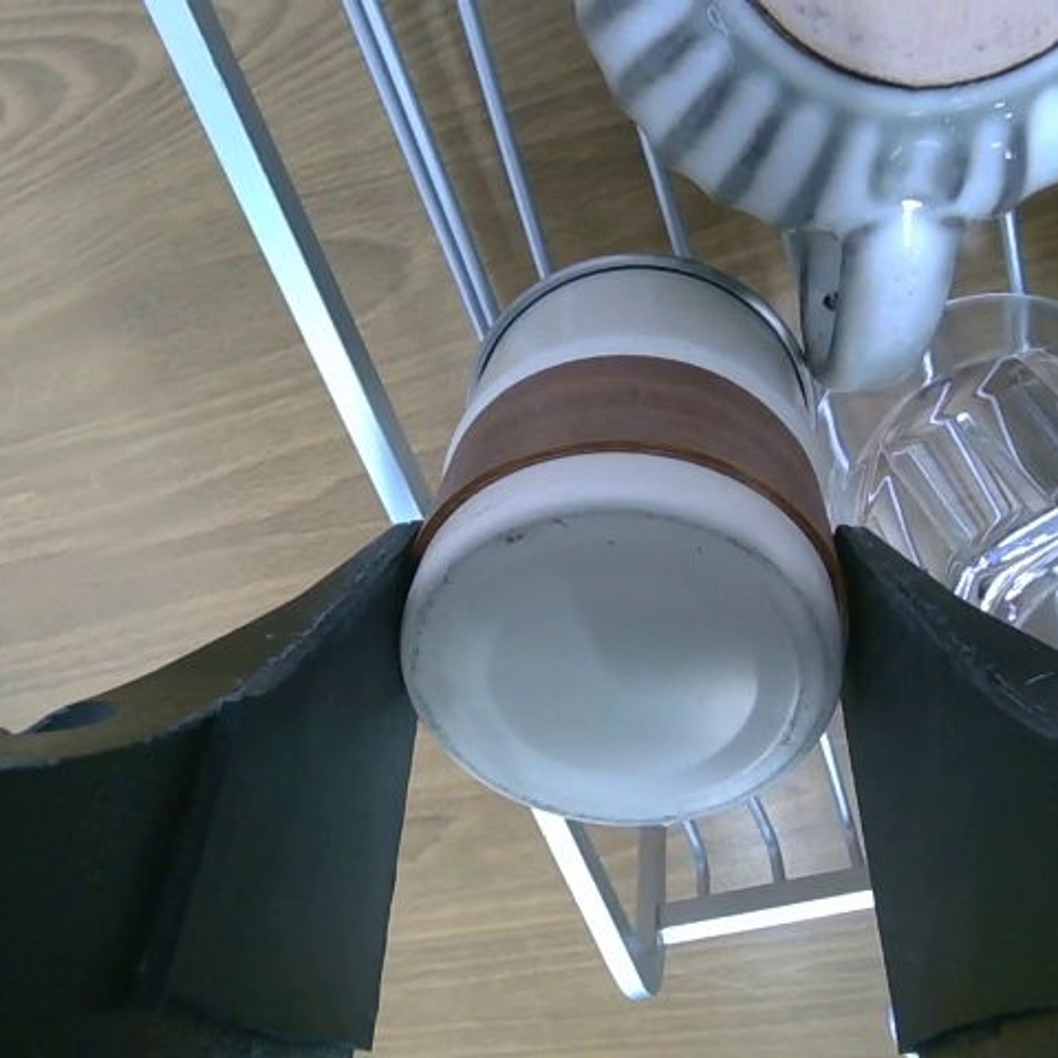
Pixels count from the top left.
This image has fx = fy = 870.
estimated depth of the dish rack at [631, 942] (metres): 0.225
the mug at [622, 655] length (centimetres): 10.0
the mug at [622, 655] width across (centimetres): 5.7
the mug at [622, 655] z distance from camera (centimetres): 11.8
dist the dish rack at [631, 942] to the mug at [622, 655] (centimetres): 13.8
